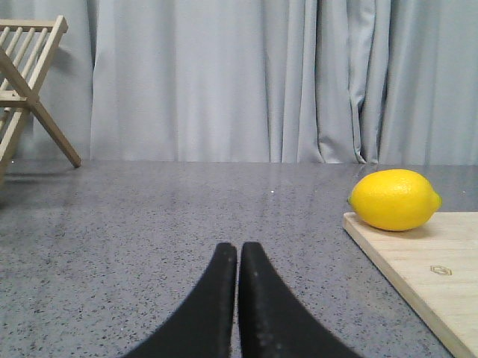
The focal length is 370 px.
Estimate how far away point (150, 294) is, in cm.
31.3
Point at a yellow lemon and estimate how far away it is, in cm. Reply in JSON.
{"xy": [392, 199], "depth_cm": 37.8}
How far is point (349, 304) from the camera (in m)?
0.305
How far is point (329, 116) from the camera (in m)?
0.768
